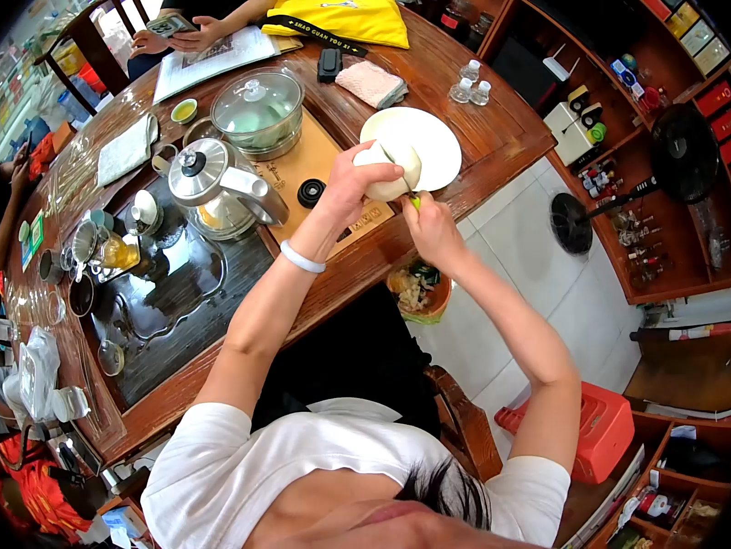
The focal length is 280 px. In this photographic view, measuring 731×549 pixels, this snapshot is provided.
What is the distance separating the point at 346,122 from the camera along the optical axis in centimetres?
47.4

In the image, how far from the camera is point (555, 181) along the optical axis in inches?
48.45

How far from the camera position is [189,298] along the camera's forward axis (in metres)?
0.419

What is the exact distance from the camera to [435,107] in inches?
19.56

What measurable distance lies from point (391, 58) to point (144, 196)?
1.960 ft

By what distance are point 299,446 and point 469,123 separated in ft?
2.029

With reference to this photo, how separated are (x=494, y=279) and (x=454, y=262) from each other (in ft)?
0.178

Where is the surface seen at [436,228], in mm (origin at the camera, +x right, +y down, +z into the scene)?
(83, -54, 319)

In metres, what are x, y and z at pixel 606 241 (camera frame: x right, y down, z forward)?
(1.395, -0.190, 1.165)

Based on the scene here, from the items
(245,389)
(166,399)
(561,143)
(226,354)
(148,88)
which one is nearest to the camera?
(245,389)

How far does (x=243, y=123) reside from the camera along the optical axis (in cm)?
42.5

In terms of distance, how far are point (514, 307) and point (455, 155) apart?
0.284 metres

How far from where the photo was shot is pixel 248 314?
315 millimetres

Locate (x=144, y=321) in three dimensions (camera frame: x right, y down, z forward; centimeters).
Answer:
(-41.4, 8.9, 40.1)

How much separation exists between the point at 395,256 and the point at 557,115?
1.428m

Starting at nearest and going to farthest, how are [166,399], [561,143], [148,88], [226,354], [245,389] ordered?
[245,389]
[226,354]
[166,399]
[148,88]
[561,143]

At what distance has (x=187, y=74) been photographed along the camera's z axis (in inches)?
16.80

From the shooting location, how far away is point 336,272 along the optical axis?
0.421m

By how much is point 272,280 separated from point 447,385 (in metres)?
0.351

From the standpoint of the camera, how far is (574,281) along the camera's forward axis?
119.5 cm

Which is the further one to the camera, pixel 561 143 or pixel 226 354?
pixel 561 143

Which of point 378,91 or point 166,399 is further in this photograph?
point 378,91
